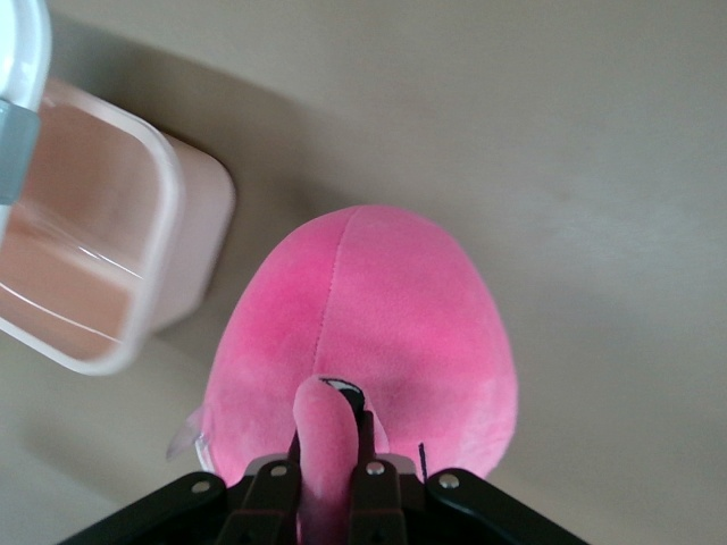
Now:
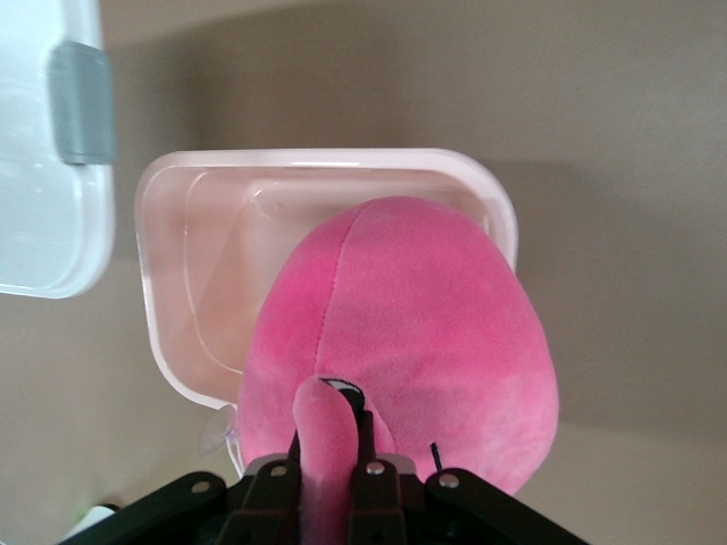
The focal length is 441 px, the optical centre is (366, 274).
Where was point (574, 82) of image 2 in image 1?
[315, 123]
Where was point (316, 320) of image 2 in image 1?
moved
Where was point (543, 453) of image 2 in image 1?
moved
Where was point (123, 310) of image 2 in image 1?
out of view
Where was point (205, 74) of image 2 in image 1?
out of view
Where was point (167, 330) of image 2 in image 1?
out of view
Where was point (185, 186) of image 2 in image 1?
out of view
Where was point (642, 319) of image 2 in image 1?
hidden
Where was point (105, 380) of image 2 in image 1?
out of view
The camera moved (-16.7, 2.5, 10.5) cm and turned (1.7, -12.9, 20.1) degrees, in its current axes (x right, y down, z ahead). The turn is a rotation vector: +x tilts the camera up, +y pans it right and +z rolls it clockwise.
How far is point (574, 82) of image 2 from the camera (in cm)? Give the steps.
Match in image 1: (315, 123)
Lens distortion: small
Without the rotation = (315, 123) rotated by (-1.7, 12.9, -20.1) degrees = (367, 148)
Disparity in x = 367 - 574 = -207 px
Pixels from centre = 367 - 366 = 1 px
Depth = (focal length × move right - pixels from centre × move ahead) / disparity = (441 × (-16.7) - 1 × 10.5) / (-207) = (-7364.7 - 10.5) / (-207) = -7375.2 / (-207) = 35.6 cm
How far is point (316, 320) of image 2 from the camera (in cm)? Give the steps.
Match in image 1: it moved, so can't triangulate
Depth by eye ≈ 17.2 cm
